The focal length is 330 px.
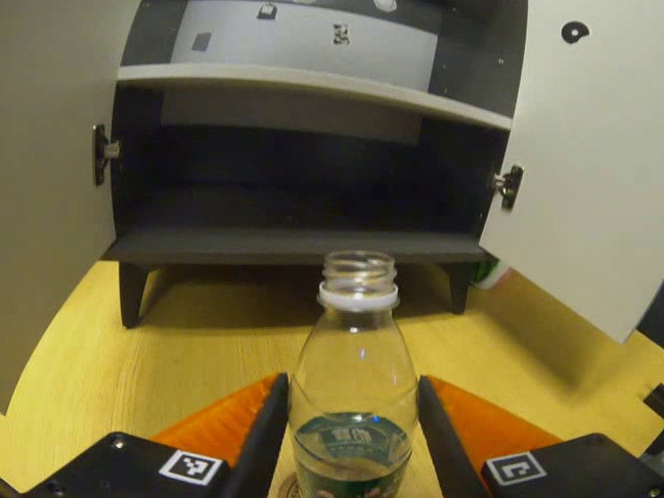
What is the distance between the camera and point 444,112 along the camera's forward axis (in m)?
0.33

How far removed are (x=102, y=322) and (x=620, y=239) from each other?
22.27 inches

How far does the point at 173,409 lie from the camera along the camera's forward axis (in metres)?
0.24

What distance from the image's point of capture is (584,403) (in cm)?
27.0

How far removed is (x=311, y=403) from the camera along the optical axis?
0.12m

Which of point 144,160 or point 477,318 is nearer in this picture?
point 144,160

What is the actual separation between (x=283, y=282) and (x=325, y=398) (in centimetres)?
35.6

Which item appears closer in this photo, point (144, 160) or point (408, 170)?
point (144, 160)

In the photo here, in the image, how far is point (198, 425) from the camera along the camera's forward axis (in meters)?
0.10

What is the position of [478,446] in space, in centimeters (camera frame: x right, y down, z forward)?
(4.6, 7.4, 8.1)

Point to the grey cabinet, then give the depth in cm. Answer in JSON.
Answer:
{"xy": [305, 82], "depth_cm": 26.9}

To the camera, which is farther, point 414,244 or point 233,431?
point 414,244

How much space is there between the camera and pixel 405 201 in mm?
534

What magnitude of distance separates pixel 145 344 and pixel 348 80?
0.38 meters

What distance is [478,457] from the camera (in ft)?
0.24

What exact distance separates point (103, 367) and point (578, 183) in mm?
534

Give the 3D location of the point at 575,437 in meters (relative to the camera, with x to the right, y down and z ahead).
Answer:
(0.261, 0.239, 0.225)

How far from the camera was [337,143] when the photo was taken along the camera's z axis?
20.88 inches
